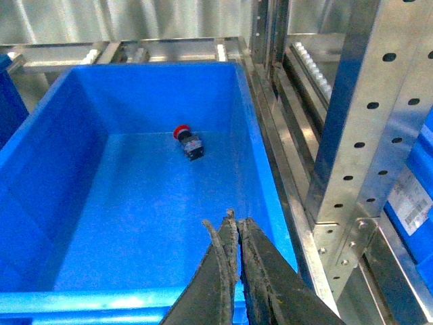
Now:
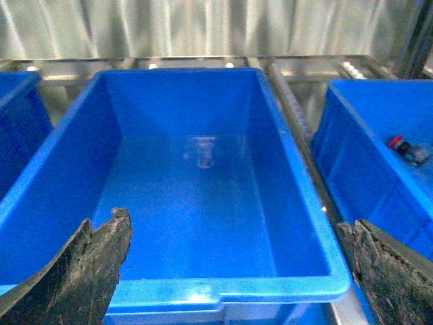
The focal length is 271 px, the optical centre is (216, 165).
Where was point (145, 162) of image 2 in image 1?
[133, 155]
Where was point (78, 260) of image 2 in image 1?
on the gripper
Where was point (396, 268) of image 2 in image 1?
on the gripper
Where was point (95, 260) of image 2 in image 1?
on the gripper
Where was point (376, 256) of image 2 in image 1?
on the gripper
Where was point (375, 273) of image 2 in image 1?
on the gripper
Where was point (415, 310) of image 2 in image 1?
on the gripper
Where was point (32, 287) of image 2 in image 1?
on the gripper
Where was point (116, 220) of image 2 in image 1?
on the gripper
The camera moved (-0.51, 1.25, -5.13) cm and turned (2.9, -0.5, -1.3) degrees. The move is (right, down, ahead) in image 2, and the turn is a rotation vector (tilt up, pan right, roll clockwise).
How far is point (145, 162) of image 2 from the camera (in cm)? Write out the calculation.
In image 1: (133, 155)
Lens distortion: small
With the camera's turn undone = (133, 155) rotated by (-2.9, 0.5, 1.3) degrees = (136, 167)
Disparity in x = 136 - 145 = -9 px, too small to triangulate
Depth by eye ≈ 63.6 cm
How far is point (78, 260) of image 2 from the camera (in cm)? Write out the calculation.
In image 1: it moves with the camera, so can't triangulate
Depth by eye ≈ 7.3 cm
